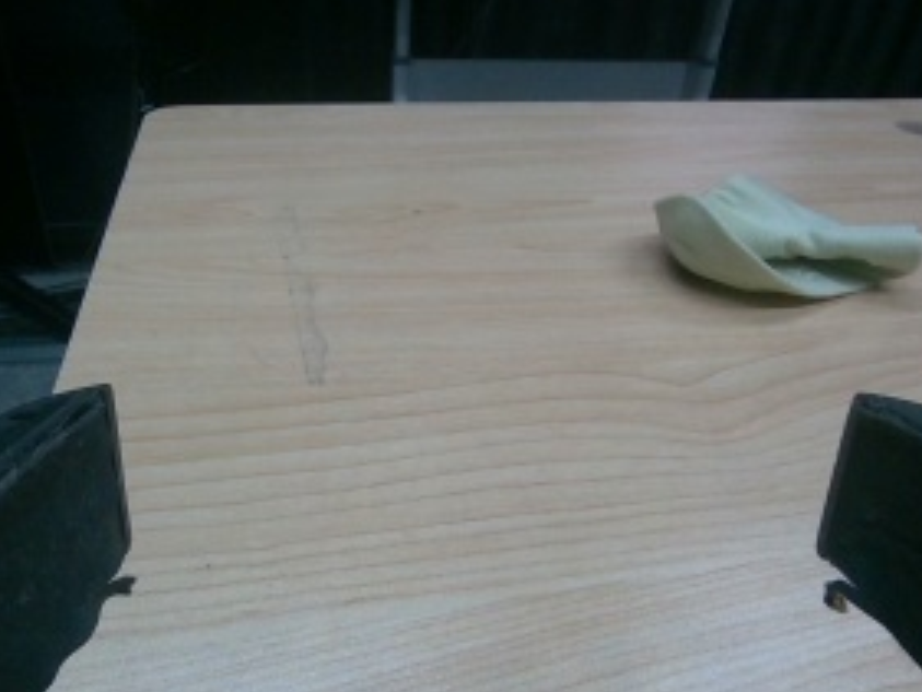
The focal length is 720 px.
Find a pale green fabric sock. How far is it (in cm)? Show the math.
Pixel: (746, 237)
Endpoints: (657, 207), (889, 277)
Size in pixels = √((889 - 657)² + (277 - 207)²) = 242 px
Actual size ≈ 10.2 cm
Depth = focal length · actual size / size in pixels = 720 · 10.2 / 242 = 30.3 cm
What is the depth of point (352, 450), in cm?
20.3
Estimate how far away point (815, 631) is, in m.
0.157
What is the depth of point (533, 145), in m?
0.453
